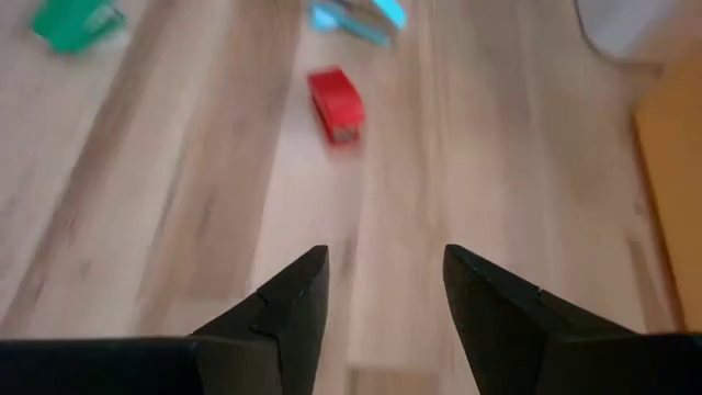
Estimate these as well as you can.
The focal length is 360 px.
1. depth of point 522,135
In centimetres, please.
19.5 centimetres
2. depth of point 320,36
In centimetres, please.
20.6 centimetres
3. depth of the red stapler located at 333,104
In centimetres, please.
16.3 centimetres
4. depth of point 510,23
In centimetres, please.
22.8 centimetres
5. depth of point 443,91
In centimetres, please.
20.0 centimetres
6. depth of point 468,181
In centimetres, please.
18.0 centimetres
